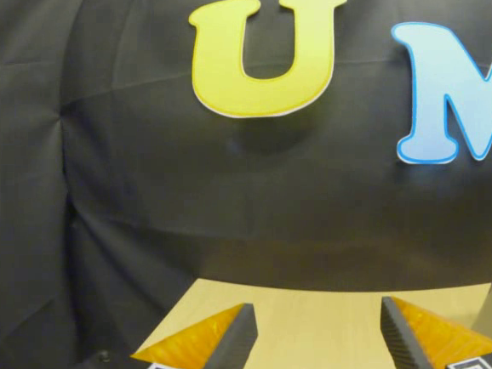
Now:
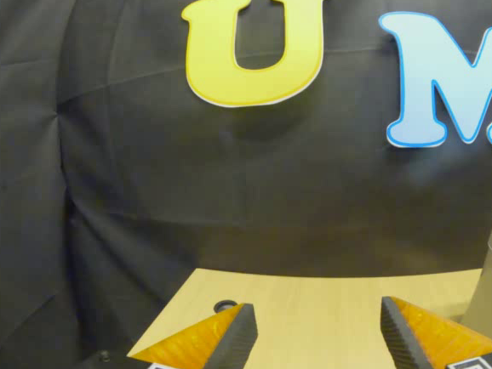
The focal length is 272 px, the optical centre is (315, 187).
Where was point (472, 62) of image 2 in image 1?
[485, 76]
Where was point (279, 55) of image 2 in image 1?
[288, 65]
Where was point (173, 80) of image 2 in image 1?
[179, 87]
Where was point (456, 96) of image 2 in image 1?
[468, 111]
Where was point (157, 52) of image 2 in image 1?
[164, 57]
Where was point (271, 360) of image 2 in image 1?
out of view
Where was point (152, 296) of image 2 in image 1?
[153, 304]
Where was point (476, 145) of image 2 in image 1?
[487, 162]
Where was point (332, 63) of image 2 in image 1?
[343, 74]
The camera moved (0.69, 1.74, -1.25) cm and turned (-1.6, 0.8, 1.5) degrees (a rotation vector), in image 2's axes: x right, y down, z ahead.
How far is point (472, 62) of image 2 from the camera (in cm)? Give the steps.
Same point in image 1: (485, 76)
Lens distortion: too large to triangulate
Estimated depth ~ 45.3 cm
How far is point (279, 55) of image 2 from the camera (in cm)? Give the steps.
Same point in image 1: (288, 65)
Lens distortion: too large to triangulate
Estimated depth ~ 49.4 cm
